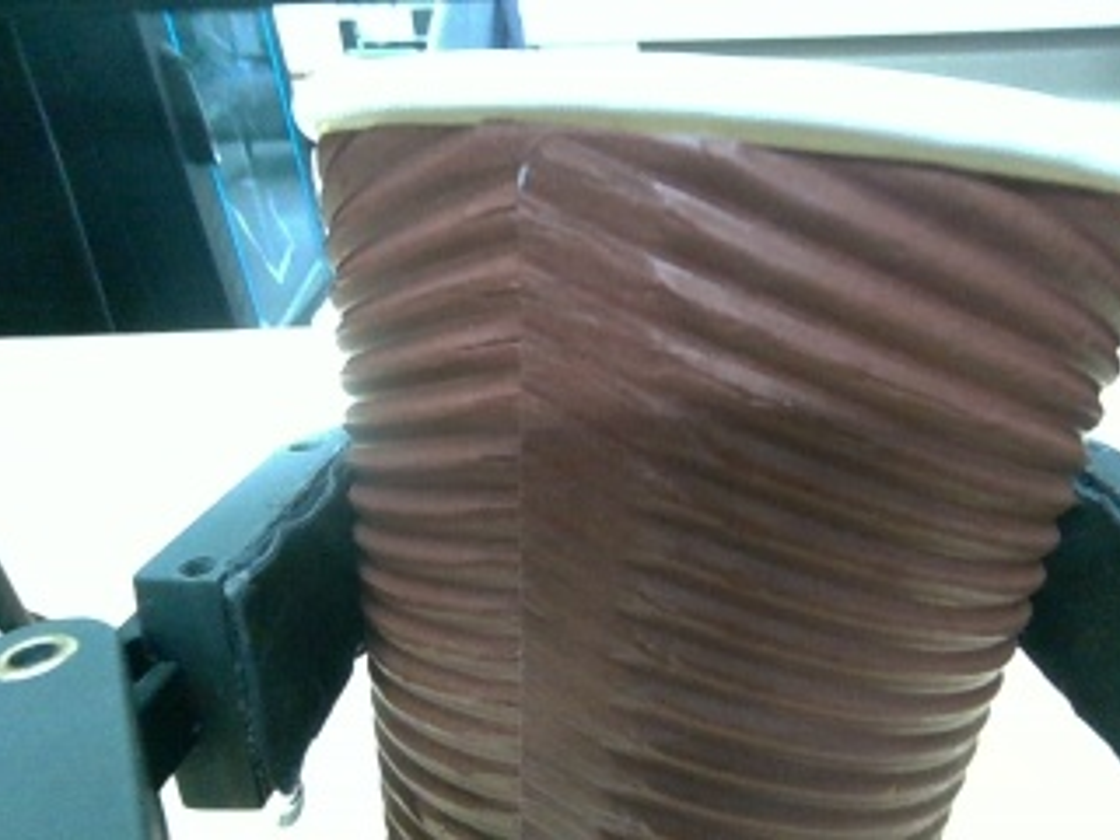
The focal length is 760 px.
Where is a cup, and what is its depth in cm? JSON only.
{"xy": [722, 509], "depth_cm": 6.0}
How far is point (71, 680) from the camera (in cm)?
5.8
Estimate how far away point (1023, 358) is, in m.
0.062
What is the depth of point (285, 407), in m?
0.314
